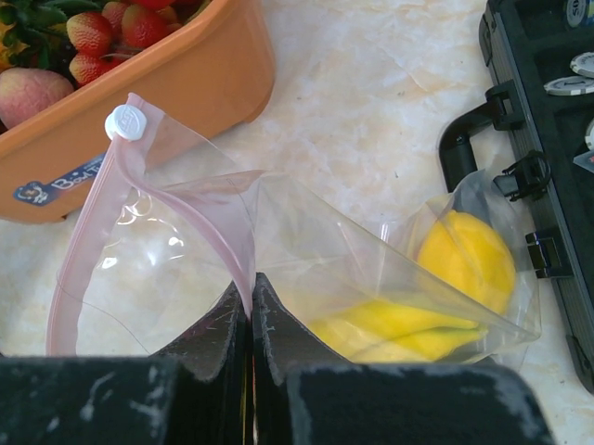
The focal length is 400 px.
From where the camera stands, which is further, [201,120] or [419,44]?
[419,44]

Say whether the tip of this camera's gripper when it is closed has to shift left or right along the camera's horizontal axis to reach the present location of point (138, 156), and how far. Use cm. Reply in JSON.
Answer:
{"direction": "left", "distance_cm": 5.0}

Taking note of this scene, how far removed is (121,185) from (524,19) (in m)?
0.364

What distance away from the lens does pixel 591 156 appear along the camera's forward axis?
0.314m

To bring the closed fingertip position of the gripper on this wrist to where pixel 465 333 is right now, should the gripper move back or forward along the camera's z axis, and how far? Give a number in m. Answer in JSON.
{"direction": "forward", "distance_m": 0.139}

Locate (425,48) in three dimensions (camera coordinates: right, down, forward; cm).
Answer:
(12.6, -17.2, 40.7)

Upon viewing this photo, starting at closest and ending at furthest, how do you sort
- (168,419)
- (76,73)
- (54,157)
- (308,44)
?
1. (168,419)
2. (54,157)
3. (76,73)
4. (308,44)

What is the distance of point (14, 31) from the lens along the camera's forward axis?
13.22 inches

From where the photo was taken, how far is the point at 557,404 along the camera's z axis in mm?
316

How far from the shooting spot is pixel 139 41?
0.341m

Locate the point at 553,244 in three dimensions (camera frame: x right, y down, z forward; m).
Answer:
(0.182, 0.016, 0.300)

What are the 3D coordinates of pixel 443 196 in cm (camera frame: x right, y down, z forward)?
(12.3, -2.2, 35.2)

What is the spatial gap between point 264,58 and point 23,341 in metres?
0.394

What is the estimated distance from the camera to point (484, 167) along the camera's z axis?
36.8 centimetres

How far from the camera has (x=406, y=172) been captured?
38.0 centimetres

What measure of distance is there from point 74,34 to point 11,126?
0.363ft

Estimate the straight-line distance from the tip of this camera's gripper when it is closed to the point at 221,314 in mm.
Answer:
47

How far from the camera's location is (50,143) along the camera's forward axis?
29.7cm

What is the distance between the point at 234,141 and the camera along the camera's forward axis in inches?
16.63

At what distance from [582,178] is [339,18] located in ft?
0.910

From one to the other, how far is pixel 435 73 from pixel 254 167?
197 mm

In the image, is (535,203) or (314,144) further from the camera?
(314,144)

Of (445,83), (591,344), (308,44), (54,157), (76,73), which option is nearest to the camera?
(591,344)

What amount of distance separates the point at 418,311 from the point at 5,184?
0.347 m

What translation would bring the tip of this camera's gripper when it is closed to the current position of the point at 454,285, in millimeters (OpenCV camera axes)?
(125, 22, 137)

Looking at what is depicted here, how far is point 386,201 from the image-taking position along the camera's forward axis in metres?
0.377

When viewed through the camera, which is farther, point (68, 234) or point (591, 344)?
point (68, 234)
